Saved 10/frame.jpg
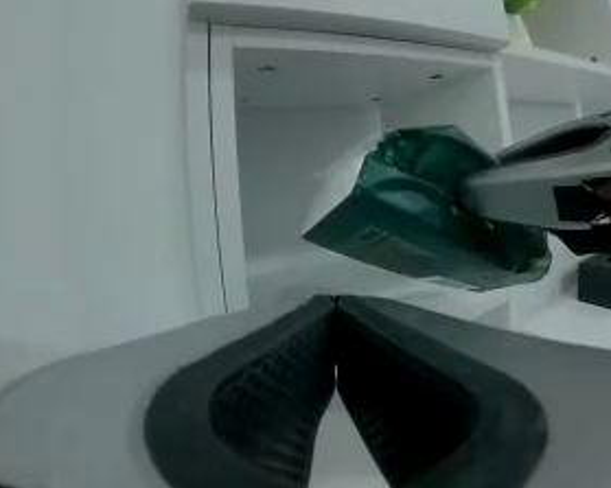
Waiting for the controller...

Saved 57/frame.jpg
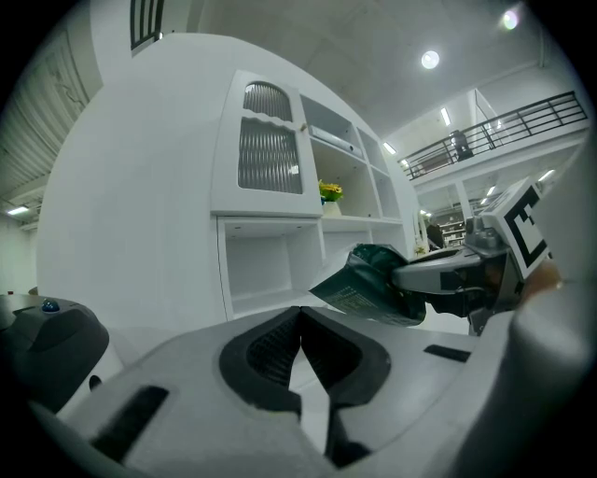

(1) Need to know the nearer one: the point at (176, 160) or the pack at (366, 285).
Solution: pack at (366, 285)
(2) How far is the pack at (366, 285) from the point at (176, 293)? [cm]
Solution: 33.8
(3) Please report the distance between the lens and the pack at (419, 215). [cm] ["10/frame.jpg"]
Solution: 17.5
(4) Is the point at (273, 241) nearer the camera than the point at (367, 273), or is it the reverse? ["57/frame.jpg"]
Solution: point at (367, 273)
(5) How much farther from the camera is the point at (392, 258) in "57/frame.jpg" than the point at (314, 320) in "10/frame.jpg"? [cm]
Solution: 4.8
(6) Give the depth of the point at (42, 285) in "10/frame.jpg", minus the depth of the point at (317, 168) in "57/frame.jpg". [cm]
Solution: -47.2
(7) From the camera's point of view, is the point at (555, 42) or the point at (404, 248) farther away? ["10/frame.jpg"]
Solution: point at (555, 42)
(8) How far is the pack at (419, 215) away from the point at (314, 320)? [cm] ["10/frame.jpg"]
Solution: 9.9
